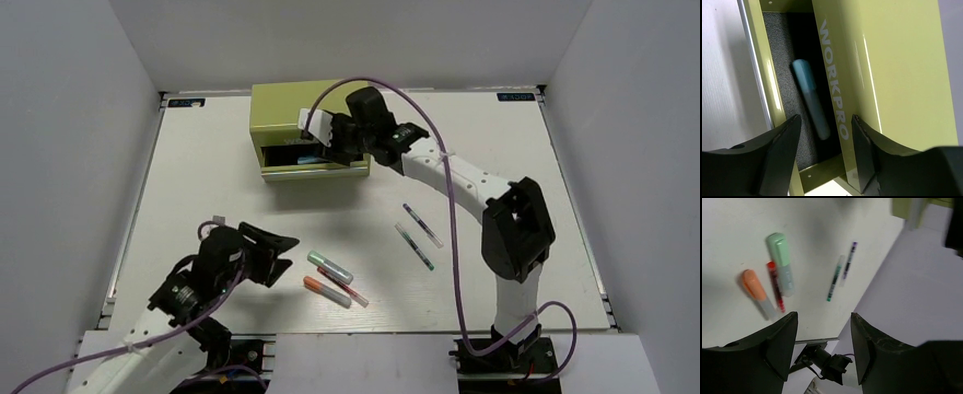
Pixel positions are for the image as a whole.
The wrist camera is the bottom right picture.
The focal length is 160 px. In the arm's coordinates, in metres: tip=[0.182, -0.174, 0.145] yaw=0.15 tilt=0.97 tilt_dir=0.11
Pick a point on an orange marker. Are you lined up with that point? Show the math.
Orange marker: pixel (755, 287)
Going straight down, the gripper lands at: (738, 263)
Gap right in the image ~ -0.004 m
Gap up in the image ~ -0.032 m
Image right, in the arm's axes = (cos(yaw), sin(yaw)) = (cos(0.15), sin(0.15)) = (0.989, 0.149)
Image up, in the arm's axes = (-sin(yaw), cos(yaw)) = (-0.149, 0.989)
Move = gap right * image right + gap up * image up = -0.004 * (0.989, 0.149) + (-0.032) * (-0.149, 0.989) = (0.001, -0.032) m
New position = tip + move = (0.182, -0.174) + (0.001, -0.032) = (0.183, -0.206) m
Length of the move = sqrt(0.001**2 + (-0.032)**2) = 0.032 m
Lined up (within 0.02 m)? 0.032 >= 0.02, so no
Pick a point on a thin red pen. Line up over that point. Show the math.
Thin red pen: pixel (776, 285)
Going straight down, the gripper lands at: (738, 263)
Gap right in the image ~ 0.032 m
Gap up in the image ~ -0.068 m
Image right, in the arm's axes = (cos(yaw), sin(yaw)) = (cos(0.15), sin(0.15)) = (0.989, 0.149)
Image up, in the arm's axes = (-sin(yaw), cos(yaw)) = (-0.149, 0.989)
Move = gap right * image right + gap up * image up = 0.032 * (0.989, 0.149) + (-0.068) * (-0.149, 0.989) = (0.042, -0.062) m
New position = tip + move = (0.182, -0.174) + (0.042, -0.062) = (0.224, -0.236) m
Length of the move = sqrt(0.042**2 + (-0.062)**2) = 0.075 m
Lined up already (within 0.02 m)? 0.075 >= 0.02, so no
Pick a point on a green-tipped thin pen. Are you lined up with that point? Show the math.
Green-tipped thin pen: pixel (835, 277)
Going straight down, the gripper lands at: (738, 263)
Gap right in the image ~ 0.200 m
Gap up in the image ~ -0.185 m
Image right, in the arm's axes = (cos(yaw), sin(yaw)) = (cos(0.15), sin(0.15)) = (0.989, 0.149)
Image up, in the arm's axes = (-sin(yaw), cos(yaw)) = (-0.149, 0.989)
Move = gap right * image right + gap up * image up = 0.200 * (0.989, 0.149) + (-0.185) * (-0.149, 0.989) = (0.225, -0.153) m
New position = tip + move = (0.182, -0.174) + (0.225, -0.153) = (0.407, -0.327) m
Length of the move = sqrt(0.225**2 + (-0.153)**2) = 0.272 m
Lined up (within 0.02 m)? 0.272 >= 0.02, so no
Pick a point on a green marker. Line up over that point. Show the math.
Green marker: pixel (781, 263)
Going straight down, the gripper lands at: (738, 263)
Gap right in the image ~ 0.049 m
Gap up in the image ~ -0.028 m
Image right, in the arm's axes = (cos(yaw), sin(yaw)) = (cos(0.15), sin(0.15)) = (0.989, 0.149)
Image up, in the arm's axes = (-sin(yaw), cos(yaw)) = (-0.149, 0.989)
Move = gap right * image right + gap up * image up = 0.049 * (0.989, 0.149) + (-0.028) * (-0.149, 0.989) = (0.053, -0.020) m
New position = tip + move = (0.182, -0.174) + (0.053, -0.020) = (0.235, -0.194) m
Length of the move = sqrt(0.053**2 + (-0.020)**2) = 0.057 m
Lined up already (within 0.02 m)? 0.057 >= 0.02, so no
